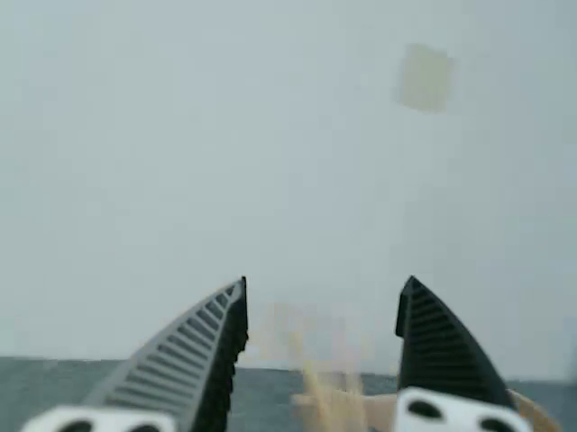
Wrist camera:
foreground pick, the surface at (35,87) vs the surface at (305,301): surface at (35,87)
farthest of the surface at (175,278) and the surface at (130,75): surface at (175,278)
the surface at (35,87) to the surface at (175,278) straight line (centimeters): 22.3
